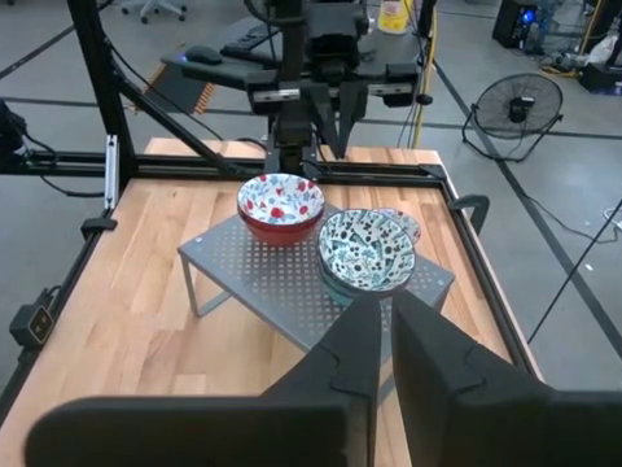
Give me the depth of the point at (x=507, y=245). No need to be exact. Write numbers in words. two hundred ten centimetres
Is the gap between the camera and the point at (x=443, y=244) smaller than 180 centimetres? yes
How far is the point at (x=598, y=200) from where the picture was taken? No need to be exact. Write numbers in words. two hundred forty-six centimetres
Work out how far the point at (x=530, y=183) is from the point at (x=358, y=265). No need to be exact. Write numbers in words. two hundred fifty-one centimetres
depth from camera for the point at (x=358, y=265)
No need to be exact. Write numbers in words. forty-seven centimetres
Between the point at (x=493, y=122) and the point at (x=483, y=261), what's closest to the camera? the point at (x=483, y=261)
